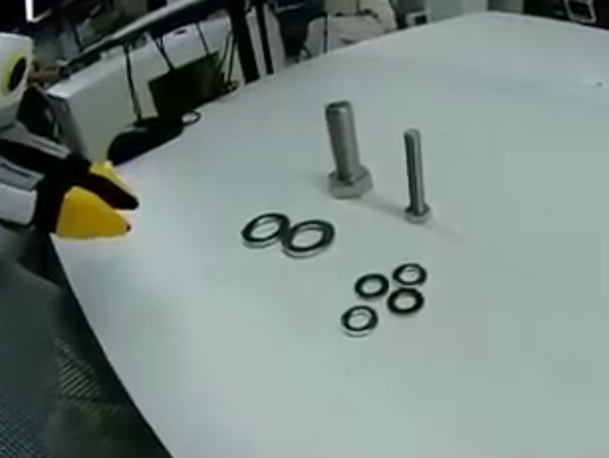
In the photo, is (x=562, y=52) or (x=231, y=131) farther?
(x=562, y=52)

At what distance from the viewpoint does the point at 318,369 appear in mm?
193

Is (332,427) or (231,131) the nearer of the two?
(332,427)

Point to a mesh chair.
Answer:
(12,457)

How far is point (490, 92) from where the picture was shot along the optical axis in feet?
1.45

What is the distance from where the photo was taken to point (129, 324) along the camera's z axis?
260 mm

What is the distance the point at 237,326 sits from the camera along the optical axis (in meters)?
0.23

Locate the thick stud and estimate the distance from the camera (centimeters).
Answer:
[346, 151], 29.6 centimeters

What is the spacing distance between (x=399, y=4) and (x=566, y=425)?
2.94 meters

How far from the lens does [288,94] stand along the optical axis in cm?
57.0

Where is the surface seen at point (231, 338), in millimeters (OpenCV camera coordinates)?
(-42, 58, 225)

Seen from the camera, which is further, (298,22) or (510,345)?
(298,22)

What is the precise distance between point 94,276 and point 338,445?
0.853ft

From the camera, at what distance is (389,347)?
7.55 inches

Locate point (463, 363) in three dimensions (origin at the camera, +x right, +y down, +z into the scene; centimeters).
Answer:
(7.1, 6.1, 17.3)

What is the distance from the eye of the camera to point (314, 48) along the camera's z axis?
2175 millimetres

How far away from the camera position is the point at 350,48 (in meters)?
0.76

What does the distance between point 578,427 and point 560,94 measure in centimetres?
42.3

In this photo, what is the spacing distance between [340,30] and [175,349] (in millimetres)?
2296
